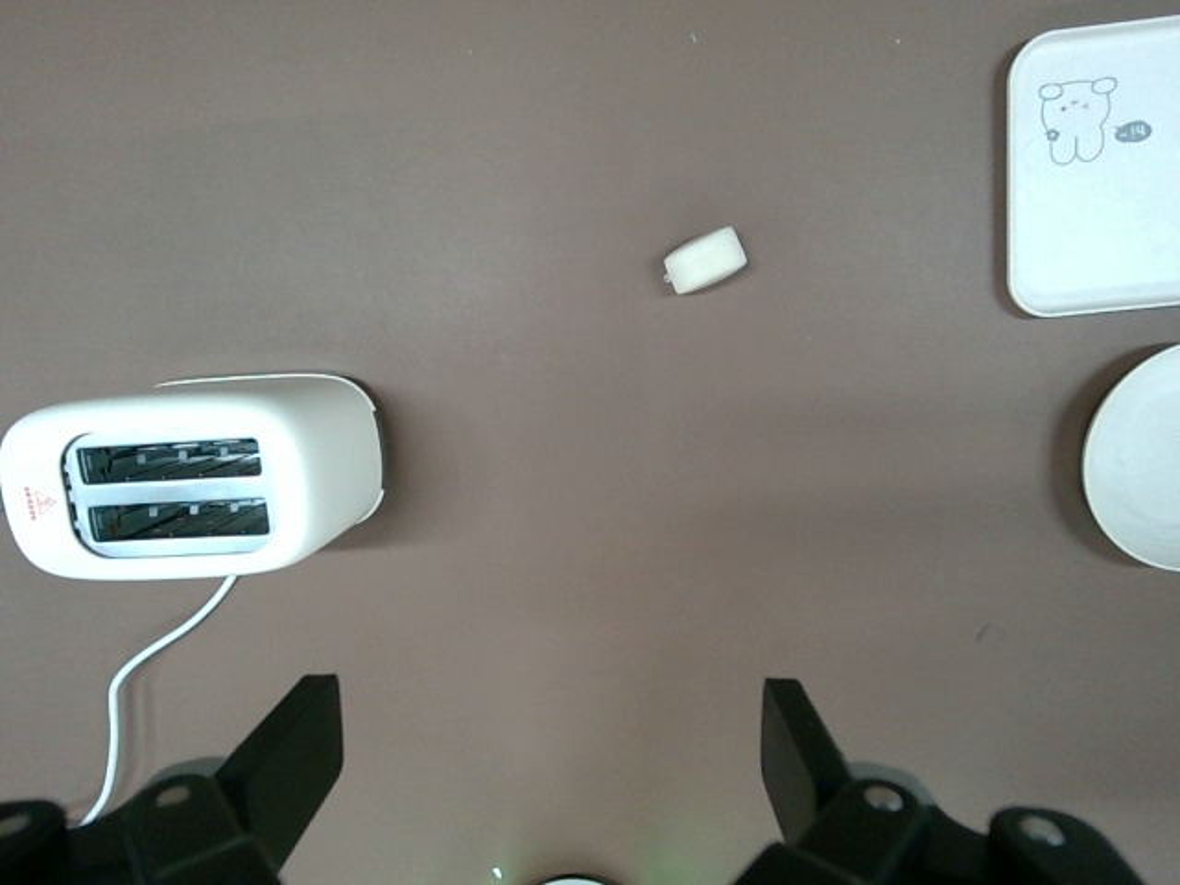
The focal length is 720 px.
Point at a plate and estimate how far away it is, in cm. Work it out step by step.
Location: (1144, 463)
Edges: (1130, 373), (1130, 555)
Size in the image = 555 - 373 = 182 px
True size ≈ 15.7 cm
Depth = focal length × true size / size in the image = 720 × 15.7 / 182 = 62.1 cm
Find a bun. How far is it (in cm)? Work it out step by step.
Location: (705, 259)
Edges: (664, 281), (740, 243)
Size in the image = √((740 - 664)² + (281 - 243)²) = 85 px
True size ≈ 6.8 cm
Depth = focal length × true size / size in the image = 720 × 6.8 / 85 = 57.6 cm
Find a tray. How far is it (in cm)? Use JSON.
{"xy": [1097, 183], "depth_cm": 58.0}
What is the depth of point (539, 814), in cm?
69.7
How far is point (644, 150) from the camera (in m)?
0.593
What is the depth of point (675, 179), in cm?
59.6
